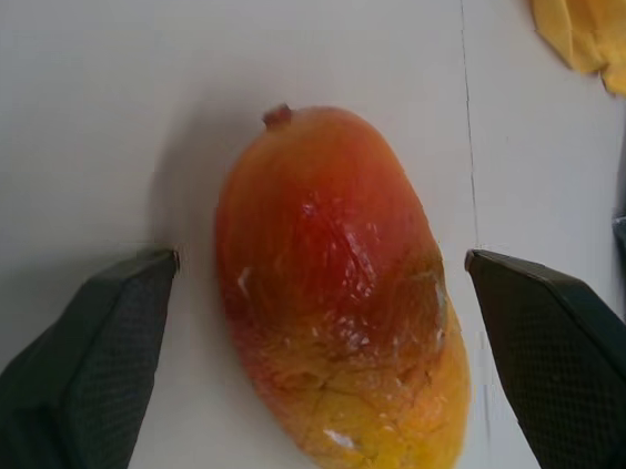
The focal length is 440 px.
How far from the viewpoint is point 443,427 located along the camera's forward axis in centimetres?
10.1

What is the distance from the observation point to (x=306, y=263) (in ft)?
0.262

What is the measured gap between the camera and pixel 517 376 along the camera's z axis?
3.25 inches

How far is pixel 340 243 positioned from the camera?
3.14 inches

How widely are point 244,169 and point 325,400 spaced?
49 millimetres

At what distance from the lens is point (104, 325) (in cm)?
6.2

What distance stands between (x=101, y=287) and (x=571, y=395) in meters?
0.075

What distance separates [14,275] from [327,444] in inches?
2.81

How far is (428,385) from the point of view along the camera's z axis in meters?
0.096

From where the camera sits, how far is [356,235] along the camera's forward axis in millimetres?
82

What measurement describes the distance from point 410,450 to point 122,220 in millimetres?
81

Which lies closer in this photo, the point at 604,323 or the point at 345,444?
the point at 604,323

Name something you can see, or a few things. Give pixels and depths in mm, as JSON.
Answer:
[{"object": "mango-like fruit", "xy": [341, 292], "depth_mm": 82}]

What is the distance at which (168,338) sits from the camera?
97 millimetres

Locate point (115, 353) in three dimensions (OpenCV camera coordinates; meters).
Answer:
(-0.030, 0.018, 0.066)

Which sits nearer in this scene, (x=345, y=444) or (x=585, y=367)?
(x=585, y=367)

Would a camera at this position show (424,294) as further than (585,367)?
Yes

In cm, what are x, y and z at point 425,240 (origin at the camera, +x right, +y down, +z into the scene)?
(2.5, 0.1, 10.0)
